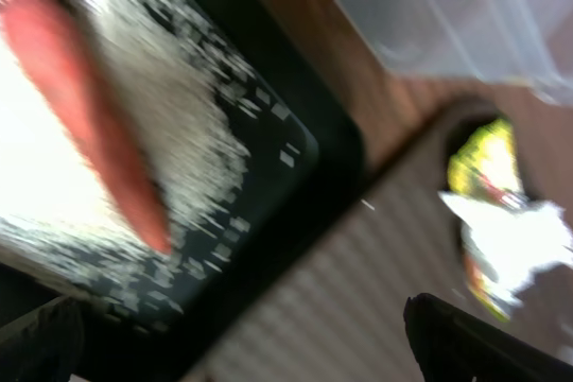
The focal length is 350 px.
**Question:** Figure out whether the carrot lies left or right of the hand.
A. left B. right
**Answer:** A. left

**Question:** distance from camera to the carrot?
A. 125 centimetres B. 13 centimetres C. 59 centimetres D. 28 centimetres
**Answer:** B. 13 centimetres

